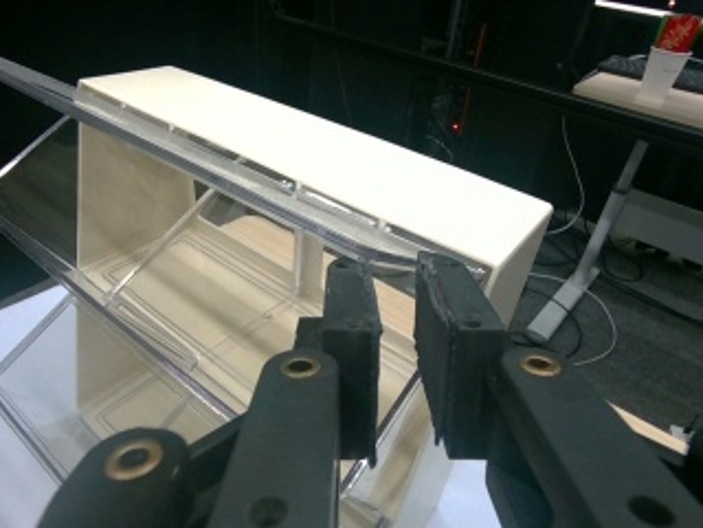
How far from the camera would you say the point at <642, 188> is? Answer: About 160.4 centimetres.
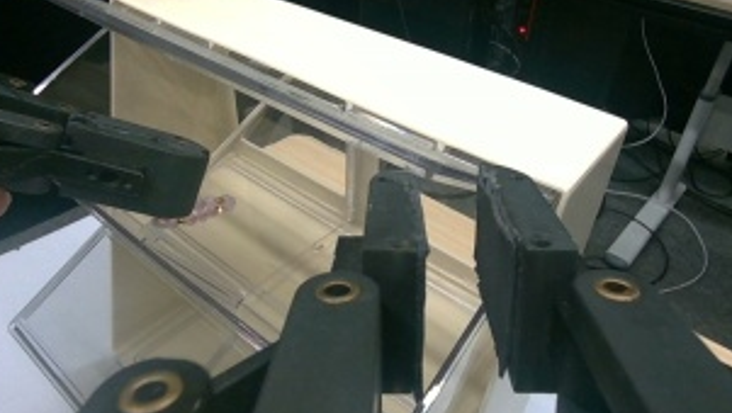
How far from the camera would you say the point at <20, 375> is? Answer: About 39.9 centimetres.
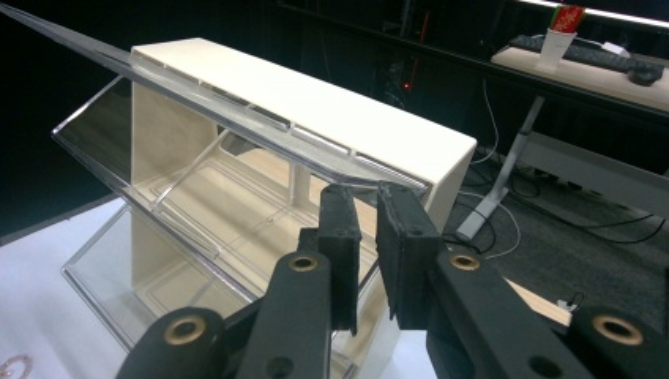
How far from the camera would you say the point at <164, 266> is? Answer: About 39.6 centimetres.
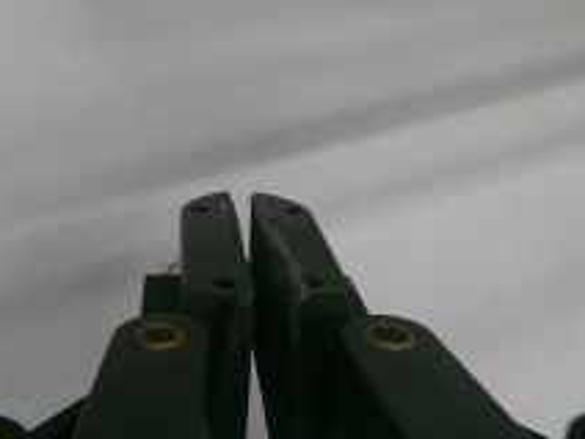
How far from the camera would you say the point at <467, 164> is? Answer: About 18.4 centimetres.
